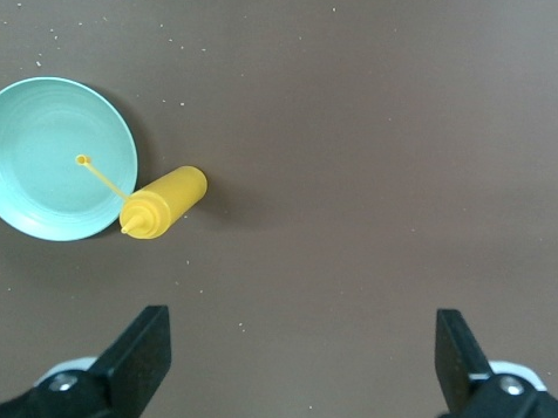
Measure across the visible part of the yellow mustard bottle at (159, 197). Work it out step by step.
True span ≈ 4.5 cm
Opposite edges: (151, 182), (174, 222)
Span in the image = √((174 − 151)² + (222 − 182)²) = 46 px
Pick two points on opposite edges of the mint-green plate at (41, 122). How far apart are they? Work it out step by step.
True span ≈ 19.6 cm
Opposite edges: (13, 225), (93, 90)
Span in the image = √((93 − 13)² + (225 − 90)²) = 157 px
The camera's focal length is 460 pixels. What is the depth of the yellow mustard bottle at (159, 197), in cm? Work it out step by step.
Depth = focal length × true span / span in the image = 460 × 4.5 / 46 = 45.0 cm
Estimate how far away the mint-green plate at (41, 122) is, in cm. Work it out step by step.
Depth = focal length × true span / span in the image = 460 × 19.6 / 157 = 57.4 cm
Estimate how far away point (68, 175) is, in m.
0.558
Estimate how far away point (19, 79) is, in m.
0.546
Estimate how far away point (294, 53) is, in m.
0.543
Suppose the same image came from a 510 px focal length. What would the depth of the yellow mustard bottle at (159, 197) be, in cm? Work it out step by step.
Depth = focal length × true span / span in the image = 510 × 4.5 / 46 = 49.9 cm
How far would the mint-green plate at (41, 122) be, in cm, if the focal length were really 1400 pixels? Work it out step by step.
Depth = focal length × true span / span in the image = 1400 × 19.6 / 157 = 174.8 cm
